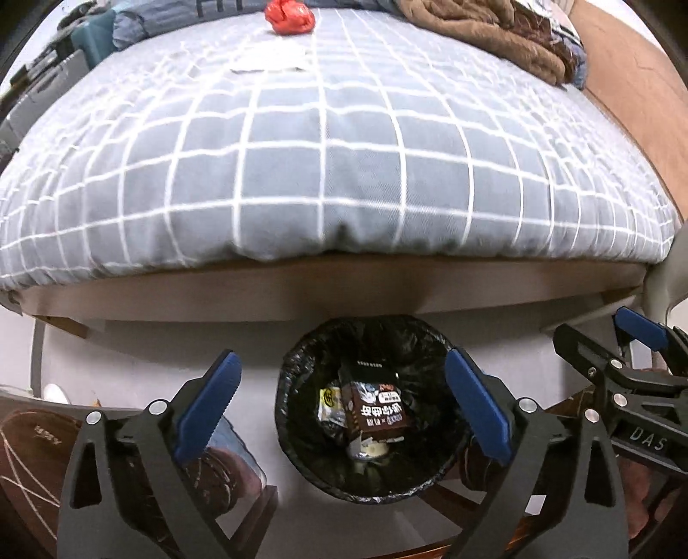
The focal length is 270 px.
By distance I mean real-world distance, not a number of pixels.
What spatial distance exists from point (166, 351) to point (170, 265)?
56.1cm

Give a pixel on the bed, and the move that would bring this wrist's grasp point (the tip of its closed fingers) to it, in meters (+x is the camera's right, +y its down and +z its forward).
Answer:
(336, 163), offset (-0.003, -0.104, 0.012)

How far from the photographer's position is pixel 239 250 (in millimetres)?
148

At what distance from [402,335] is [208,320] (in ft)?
0.988

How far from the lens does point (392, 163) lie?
14.5 cm

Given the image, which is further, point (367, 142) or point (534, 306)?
point (534, 306)

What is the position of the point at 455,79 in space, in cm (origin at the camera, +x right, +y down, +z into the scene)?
(13.2, -23.5, 21.9)

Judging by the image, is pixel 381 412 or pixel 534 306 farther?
pixel 534 306

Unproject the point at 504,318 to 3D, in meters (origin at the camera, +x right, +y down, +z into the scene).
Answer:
(0.477, 0.107, 0.667)

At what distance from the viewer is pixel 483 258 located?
23.2 centimetres

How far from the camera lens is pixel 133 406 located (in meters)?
0.491

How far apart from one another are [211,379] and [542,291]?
0.471 m

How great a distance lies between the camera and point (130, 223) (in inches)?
5.39

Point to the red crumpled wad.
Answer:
(289, 16)

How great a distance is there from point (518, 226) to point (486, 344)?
580mm

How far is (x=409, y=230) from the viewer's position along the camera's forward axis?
0.513ft

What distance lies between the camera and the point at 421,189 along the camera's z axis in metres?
0.148

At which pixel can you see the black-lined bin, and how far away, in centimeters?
[369, 413], 40.0 centimeters

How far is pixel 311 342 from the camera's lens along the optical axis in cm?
35.7

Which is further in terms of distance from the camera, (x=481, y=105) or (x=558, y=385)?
(x=558, y=385)
